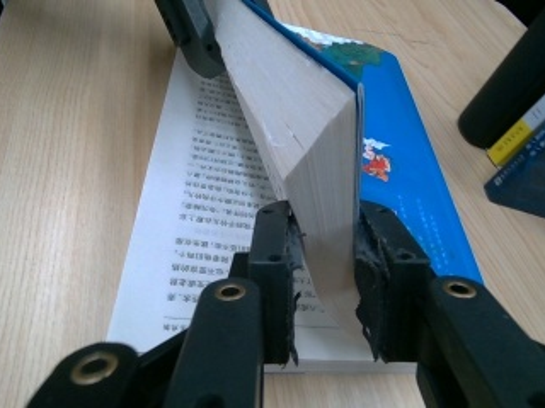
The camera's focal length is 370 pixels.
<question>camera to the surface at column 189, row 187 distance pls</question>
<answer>approximately 194 mm</answer>
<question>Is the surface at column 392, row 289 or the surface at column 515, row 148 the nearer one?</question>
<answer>the surface at column 392, row 289</answer>
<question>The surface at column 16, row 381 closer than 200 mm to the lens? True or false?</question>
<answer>true</answer>
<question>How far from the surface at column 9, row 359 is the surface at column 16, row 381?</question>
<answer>approximately 9 mm</answer>
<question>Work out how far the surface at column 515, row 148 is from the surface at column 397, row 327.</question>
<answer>approximately 260 mm</answer>
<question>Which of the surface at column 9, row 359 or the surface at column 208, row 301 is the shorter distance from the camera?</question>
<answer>the surface at column 208, row 301</answer>
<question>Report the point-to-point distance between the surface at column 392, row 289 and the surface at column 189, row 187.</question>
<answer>approximately 139 mm</answer>
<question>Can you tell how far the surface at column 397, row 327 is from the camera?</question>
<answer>approximately 78 mm</answer>
